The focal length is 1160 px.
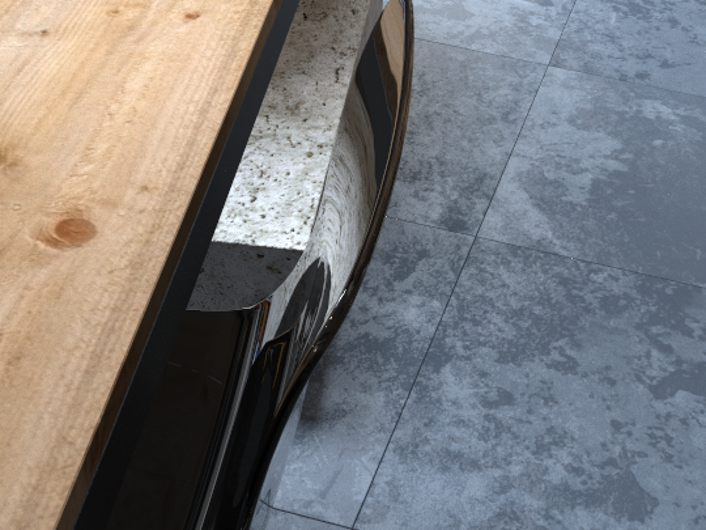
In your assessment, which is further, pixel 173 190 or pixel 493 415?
pixel 493 415

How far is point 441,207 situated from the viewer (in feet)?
6.98

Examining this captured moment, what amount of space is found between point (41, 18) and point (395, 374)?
87cm

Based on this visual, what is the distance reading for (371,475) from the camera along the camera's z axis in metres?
1.60

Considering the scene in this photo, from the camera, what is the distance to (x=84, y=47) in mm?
1016

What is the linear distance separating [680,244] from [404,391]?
2.15 feet

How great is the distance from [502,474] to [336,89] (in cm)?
72

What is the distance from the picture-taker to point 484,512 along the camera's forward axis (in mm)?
1553

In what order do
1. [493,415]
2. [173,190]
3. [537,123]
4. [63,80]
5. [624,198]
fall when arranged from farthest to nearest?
[537,123], [624,198], [493,415], [63,80], [173,190]

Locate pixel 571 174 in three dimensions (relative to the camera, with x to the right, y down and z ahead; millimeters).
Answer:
(426, -176, 2236)

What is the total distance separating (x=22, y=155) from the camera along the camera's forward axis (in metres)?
0.88

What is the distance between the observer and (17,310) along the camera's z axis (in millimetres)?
740

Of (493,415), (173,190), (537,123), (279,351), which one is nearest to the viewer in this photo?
(173,190)

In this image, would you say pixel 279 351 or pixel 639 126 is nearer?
pixel 279 351

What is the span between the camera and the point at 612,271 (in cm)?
199

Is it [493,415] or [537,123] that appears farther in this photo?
[537,123]

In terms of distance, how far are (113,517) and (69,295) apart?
33 cm

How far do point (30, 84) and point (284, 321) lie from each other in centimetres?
31

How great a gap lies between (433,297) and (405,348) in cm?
14

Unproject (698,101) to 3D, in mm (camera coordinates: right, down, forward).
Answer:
(758, -360, 2496)

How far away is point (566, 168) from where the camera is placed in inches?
88.8

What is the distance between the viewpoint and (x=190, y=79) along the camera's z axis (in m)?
0.98

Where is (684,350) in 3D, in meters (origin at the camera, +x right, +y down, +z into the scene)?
(0.54, 0.14, 1.83)
